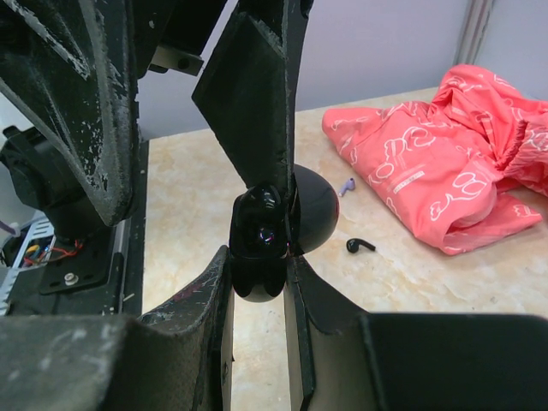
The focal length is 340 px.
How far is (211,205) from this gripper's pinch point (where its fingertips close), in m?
0.33

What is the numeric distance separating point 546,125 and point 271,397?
15.49 inches

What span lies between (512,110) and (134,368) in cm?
52.7

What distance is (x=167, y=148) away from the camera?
0.60 meters

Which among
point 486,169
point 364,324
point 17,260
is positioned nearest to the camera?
point 364,324

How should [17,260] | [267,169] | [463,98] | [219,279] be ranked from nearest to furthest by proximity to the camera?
[219,279] < [267,169] < [17,260] < [463,98]

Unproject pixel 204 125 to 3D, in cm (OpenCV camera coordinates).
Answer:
(-14.8, -17.6, 71.1)

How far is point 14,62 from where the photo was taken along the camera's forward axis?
3.89 inches

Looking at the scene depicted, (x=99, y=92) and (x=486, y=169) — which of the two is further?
(x=486, y=169)

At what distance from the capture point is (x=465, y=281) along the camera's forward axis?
34.1 cm

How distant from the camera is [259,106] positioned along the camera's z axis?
5.03 inches

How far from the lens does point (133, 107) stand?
0.08 metres

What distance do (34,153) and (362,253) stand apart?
35.4 cm

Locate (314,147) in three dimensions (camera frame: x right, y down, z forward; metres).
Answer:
(0.068, -0.101, 0.561)

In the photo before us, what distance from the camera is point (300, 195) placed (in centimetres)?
11.9

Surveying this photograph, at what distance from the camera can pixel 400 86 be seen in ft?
2.52

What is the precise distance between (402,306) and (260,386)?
0.503 feet

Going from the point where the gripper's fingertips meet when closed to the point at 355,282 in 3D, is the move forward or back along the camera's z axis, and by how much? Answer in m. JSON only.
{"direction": "forward", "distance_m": 0.202}

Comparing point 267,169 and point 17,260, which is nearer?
point 267,169

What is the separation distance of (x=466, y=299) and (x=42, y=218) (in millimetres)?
536

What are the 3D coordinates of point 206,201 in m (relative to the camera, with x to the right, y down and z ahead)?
(-0.094, -0.009, 0.472)

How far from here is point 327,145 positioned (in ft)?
1.84

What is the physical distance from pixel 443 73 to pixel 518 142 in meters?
0.48

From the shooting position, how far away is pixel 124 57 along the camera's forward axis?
0.254 ft

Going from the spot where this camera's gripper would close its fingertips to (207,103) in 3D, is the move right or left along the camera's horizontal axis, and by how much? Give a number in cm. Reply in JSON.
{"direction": "left", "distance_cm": 2.6}

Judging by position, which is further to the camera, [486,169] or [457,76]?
[457,76]

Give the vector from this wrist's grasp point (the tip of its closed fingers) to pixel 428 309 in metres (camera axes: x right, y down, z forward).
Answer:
(0.153, 0.077, 0.172)
